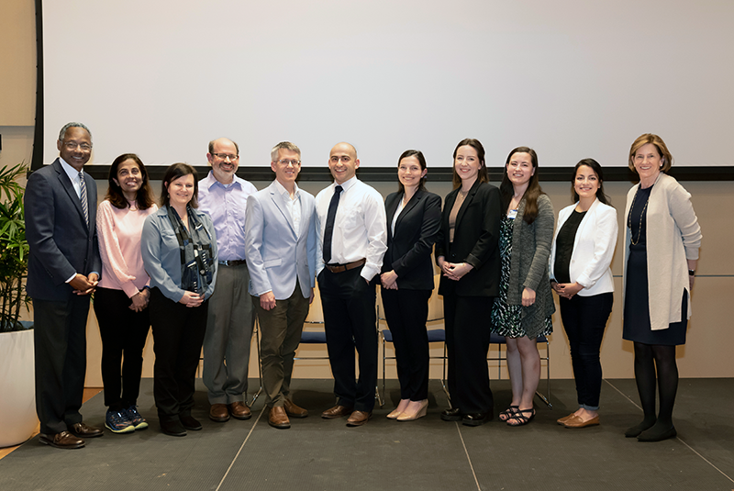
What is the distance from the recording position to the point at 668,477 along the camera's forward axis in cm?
278

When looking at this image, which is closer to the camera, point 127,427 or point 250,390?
point 127,427

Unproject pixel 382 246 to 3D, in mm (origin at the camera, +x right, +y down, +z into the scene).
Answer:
(98, 6, 3543)

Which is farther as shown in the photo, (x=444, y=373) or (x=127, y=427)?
(x=444, y=373)

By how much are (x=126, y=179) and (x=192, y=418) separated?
5.12ft

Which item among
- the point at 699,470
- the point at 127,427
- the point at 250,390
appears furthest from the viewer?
the point at 250,390

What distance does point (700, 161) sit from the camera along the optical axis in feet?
15.8

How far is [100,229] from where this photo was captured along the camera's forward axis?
331 centimetres

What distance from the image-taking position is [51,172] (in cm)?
315

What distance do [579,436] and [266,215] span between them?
242 cm

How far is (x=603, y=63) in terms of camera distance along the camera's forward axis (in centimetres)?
474

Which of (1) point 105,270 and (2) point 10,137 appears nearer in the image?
(1) point 105,270

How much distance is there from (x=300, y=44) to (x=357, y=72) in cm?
55

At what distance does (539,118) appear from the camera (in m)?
4.75

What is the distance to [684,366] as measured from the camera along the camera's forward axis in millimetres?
5000

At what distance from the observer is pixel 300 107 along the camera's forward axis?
4.76 meters

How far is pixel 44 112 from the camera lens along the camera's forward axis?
4.72 meters

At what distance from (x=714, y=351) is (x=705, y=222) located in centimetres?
119

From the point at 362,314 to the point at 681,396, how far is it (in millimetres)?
2750

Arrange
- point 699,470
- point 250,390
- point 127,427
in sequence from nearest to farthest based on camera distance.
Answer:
point 699,470, point 127,427, point 250,390

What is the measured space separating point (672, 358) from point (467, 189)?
162 cm

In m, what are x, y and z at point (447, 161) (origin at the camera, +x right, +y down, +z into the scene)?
(0.70, -0.74, 4.79)

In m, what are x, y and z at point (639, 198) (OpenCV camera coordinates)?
(1.71, -0.29, 3.41)
